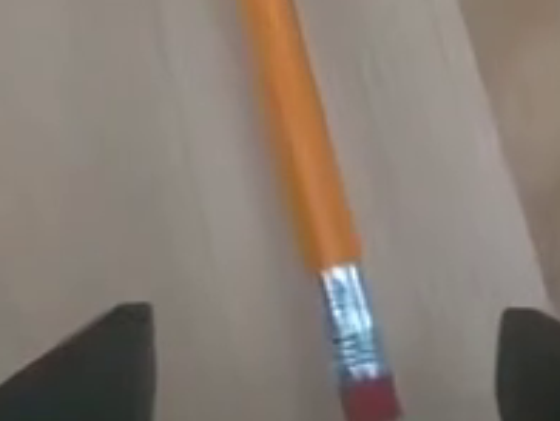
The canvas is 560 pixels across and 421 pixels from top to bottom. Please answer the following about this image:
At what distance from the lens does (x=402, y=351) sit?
0.421 feet

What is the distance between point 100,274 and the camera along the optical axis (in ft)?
0.42

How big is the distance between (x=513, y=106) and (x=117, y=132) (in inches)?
2.29

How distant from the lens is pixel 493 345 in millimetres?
130

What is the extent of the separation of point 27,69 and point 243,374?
5.4cm

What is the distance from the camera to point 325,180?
0.13 m

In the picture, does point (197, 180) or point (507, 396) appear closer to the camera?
point (507, 396)

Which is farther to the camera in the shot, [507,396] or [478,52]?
[478,52]

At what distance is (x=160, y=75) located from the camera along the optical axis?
0.447 ft

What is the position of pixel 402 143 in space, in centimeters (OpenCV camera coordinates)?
(1.8, -1.0, 13.6)

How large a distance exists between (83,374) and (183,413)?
40 millimetres

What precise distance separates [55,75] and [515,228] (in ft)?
0.23

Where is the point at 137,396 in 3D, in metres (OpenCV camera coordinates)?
(-0.016, 0.021, 0.106)

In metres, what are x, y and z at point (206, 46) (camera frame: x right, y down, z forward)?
(-0.011, -0.024, 0.138)

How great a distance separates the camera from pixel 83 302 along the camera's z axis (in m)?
0.13

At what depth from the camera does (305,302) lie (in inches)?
5.08

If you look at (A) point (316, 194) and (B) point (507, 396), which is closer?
(B) point (507, 396)

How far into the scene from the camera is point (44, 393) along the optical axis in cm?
8.1

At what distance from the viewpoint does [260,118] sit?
13.6 centimetres

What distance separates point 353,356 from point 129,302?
32 mm
